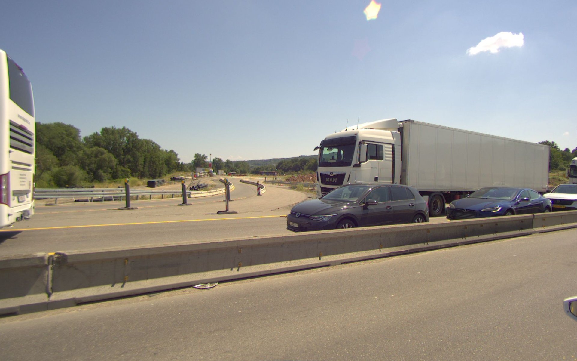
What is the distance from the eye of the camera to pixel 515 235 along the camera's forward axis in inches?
334

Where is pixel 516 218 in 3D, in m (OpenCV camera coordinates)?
(6.86, 1.06, 9.00)

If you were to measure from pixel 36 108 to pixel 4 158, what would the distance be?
2151 millimetres

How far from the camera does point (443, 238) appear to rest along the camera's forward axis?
7.08m

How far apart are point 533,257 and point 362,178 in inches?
229

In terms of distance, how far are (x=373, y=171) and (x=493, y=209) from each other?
4.08 metres

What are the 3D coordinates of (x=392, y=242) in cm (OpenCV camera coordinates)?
(211, 119, 614)

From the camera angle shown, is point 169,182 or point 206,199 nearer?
point 206,199

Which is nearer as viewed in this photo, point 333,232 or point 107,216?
point 333,232

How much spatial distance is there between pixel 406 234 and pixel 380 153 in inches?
224

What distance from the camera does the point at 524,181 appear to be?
57.9 feet

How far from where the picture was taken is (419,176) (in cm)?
1268

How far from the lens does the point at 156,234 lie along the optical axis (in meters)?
7.51

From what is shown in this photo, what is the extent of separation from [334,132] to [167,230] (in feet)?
25.0

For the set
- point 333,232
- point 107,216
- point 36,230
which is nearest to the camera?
point 333,232

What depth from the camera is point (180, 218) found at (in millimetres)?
10420

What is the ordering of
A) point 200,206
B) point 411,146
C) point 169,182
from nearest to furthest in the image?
point 411,146 → point 200,206 → point 169,182

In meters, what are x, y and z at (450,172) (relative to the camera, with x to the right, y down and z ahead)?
(7.48, -0.46, 13.81)

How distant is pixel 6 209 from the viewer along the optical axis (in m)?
5.97

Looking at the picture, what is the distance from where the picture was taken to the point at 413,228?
21.4 ft

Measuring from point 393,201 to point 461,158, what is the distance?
8.57 meters

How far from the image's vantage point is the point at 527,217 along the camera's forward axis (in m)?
9.39

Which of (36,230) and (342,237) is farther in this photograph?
(36,230)
